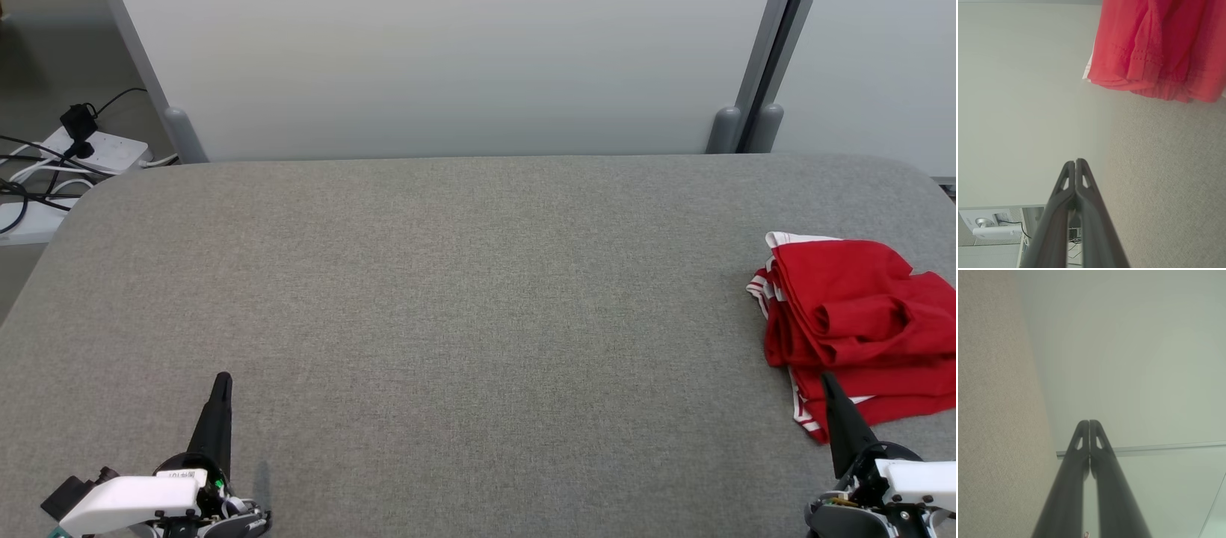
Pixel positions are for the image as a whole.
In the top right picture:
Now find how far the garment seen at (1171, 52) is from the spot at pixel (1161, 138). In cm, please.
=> 10.7
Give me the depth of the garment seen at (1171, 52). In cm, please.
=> 14.3
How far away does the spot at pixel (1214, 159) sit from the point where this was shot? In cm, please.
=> 15.8
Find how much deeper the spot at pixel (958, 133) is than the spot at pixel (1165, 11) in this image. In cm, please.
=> 57.9
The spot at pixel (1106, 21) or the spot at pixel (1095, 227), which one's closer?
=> spot at pixel (1095, 227)
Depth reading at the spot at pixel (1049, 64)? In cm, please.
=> 68.2
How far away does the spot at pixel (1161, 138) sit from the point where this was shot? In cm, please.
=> 22.5
